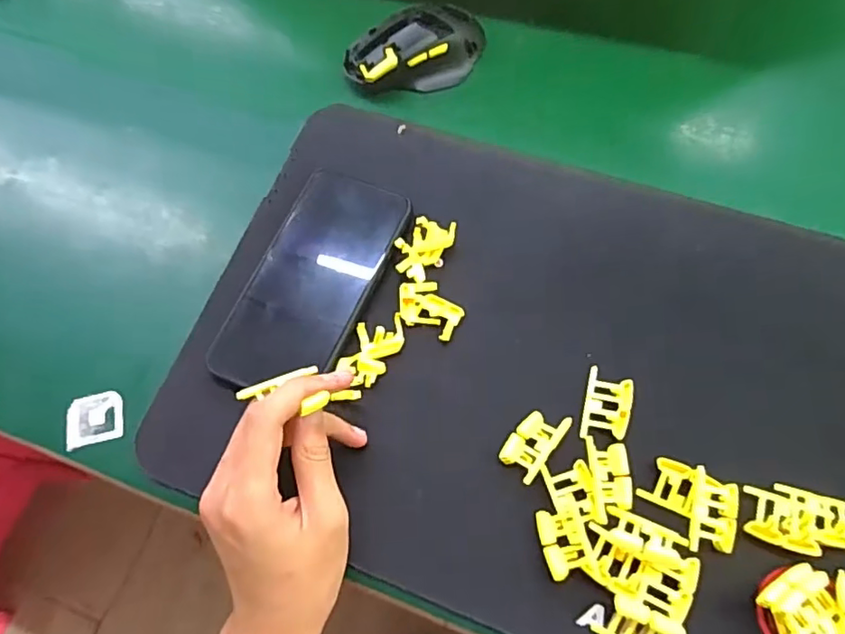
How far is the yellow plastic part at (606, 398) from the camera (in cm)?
34.8
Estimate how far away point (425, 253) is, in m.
0.384
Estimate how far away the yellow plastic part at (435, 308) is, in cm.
38.2
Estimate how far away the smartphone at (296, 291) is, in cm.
39.2
